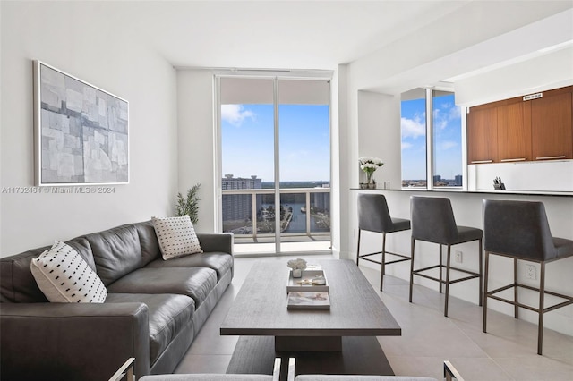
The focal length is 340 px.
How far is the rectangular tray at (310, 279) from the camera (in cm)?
229.3
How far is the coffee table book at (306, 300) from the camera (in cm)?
198.8
